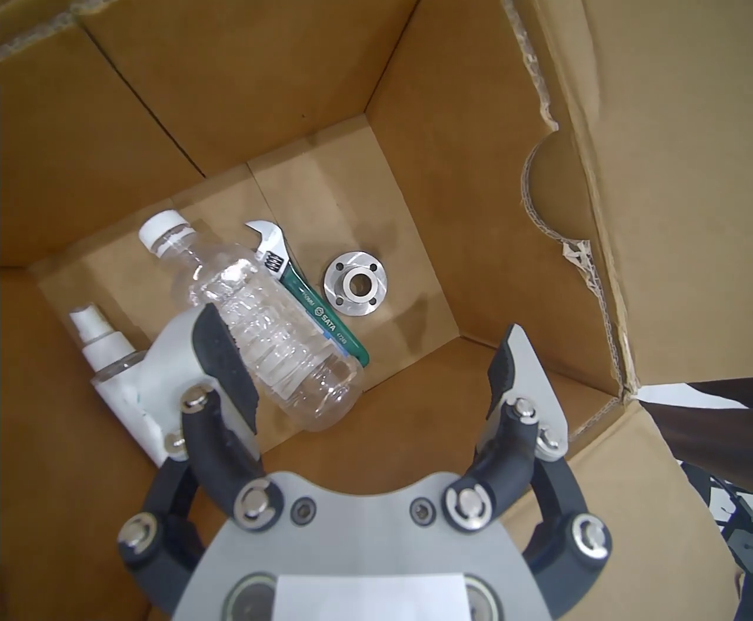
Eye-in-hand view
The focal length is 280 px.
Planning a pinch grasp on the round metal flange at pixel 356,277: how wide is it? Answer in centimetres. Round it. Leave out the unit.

6

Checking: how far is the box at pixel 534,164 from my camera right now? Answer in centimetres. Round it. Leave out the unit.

13

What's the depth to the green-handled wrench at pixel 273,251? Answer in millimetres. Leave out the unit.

227

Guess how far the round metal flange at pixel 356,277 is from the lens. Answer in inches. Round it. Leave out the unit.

10

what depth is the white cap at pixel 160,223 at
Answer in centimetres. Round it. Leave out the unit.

18

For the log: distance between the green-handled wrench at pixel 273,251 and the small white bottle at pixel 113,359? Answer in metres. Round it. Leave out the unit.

0.13

